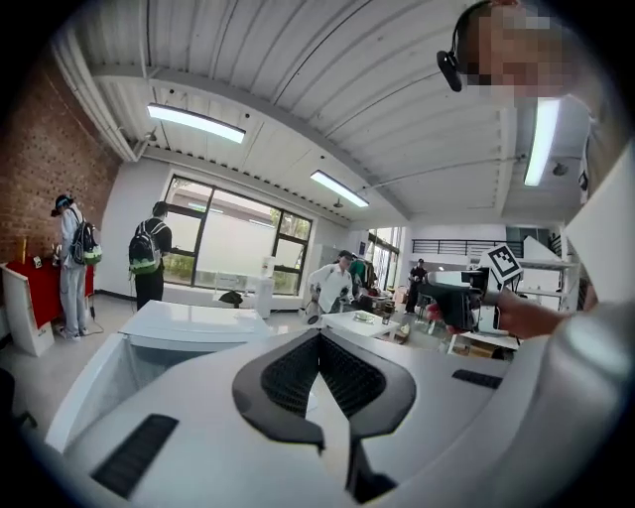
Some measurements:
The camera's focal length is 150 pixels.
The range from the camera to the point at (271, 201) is 3.39 metres.
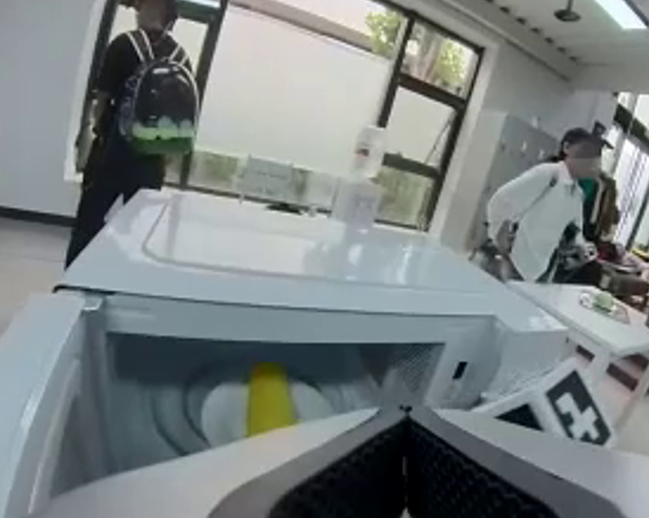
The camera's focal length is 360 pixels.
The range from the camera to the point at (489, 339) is 0.33 metres.
